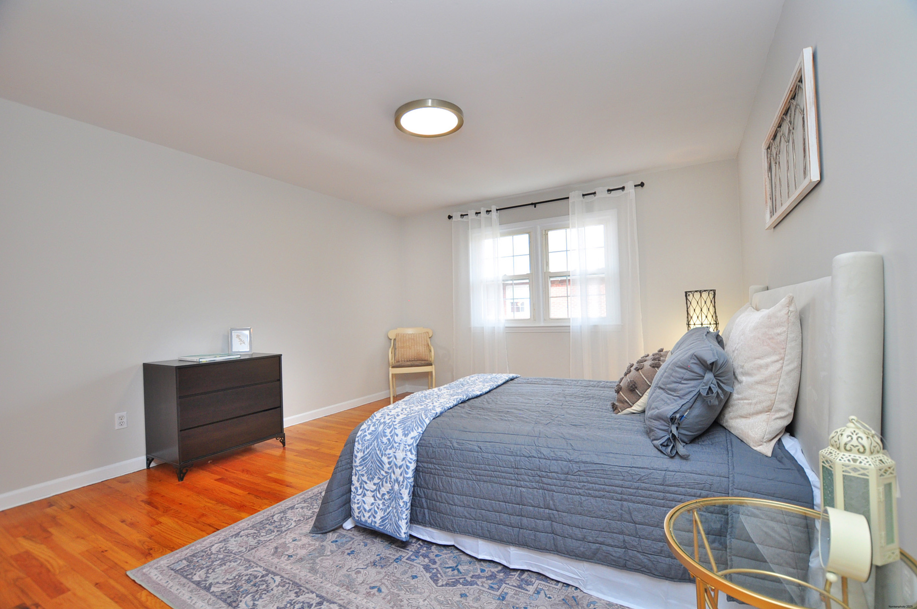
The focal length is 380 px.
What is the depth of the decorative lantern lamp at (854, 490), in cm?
78.8
